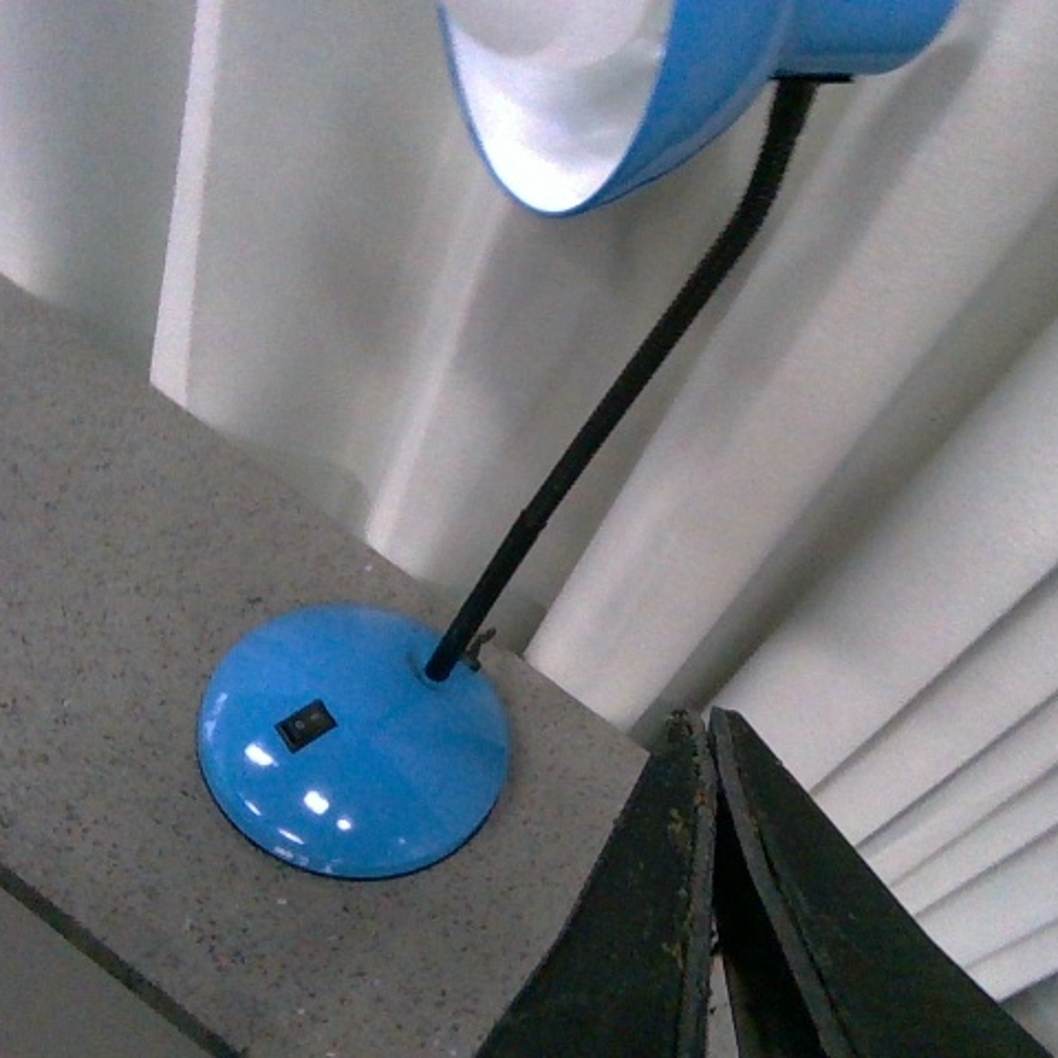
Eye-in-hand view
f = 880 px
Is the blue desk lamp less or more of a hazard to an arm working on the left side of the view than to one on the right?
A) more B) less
A
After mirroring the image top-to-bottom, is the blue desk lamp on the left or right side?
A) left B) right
A
